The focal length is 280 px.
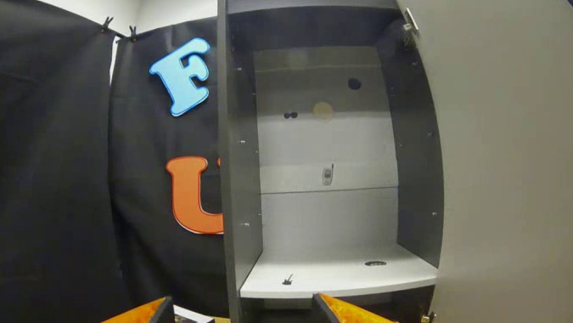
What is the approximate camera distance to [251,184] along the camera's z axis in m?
0.55

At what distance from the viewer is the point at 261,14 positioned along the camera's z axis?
18.54 inches

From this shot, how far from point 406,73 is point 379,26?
146 millimetres

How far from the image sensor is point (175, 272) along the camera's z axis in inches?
32.09

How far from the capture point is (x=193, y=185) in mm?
860

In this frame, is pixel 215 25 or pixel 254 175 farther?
pixel 215 25

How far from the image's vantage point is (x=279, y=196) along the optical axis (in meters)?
0.66

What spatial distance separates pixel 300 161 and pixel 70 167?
2.527 feet

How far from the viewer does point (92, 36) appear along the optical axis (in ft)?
2.66

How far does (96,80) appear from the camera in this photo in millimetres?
842

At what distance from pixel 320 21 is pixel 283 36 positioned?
0.380 ft

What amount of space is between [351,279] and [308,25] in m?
0.58

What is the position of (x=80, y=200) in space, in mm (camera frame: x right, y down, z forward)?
(-709, 142, 733)

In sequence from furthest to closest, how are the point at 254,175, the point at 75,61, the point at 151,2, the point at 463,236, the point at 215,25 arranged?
the point at 151,2 → the point at 215,25 → the point at 75,61 → the point at 254,175 → the point at 463,236

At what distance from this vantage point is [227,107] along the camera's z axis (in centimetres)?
40.2

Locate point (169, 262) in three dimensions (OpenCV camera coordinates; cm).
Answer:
(-40.3, 39.9, 82.3)

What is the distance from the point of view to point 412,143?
1.825 ft

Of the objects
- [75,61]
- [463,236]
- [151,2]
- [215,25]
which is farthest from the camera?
[151,2]

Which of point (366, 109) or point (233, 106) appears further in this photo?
point (366, 109)

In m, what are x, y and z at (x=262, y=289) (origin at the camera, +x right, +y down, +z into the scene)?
(-0.031, 0.222, 0.374)

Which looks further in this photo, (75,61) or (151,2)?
(151,2)

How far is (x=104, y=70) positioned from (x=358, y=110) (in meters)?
0.99

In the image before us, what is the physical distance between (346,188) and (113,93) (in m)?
1.00
